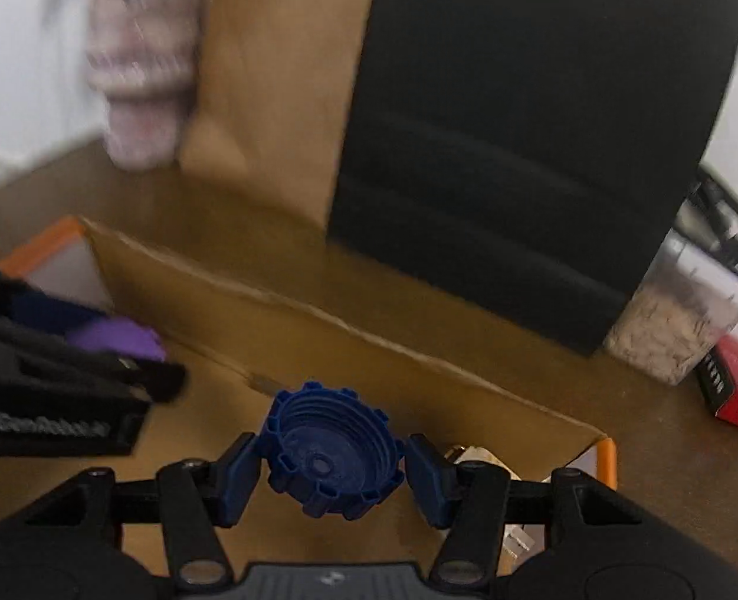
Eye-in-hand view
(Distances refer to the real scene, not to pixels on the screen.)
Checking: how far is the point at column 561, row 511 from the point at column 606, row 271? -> 270 millimeters
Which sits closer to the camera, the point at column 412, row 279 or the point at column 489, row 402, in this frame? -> the point at column 489, row 402
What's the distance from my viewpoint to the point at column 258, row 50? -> 356 millimeters
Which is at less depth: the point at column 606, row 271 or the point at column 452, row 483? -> the point at column 452, row 483
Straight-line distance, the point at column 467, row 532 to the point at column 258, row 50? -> 416 millimeters
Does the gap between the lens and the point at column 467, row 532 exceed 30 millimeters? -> yes
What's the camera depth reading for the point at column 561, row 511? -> 72 millimeters
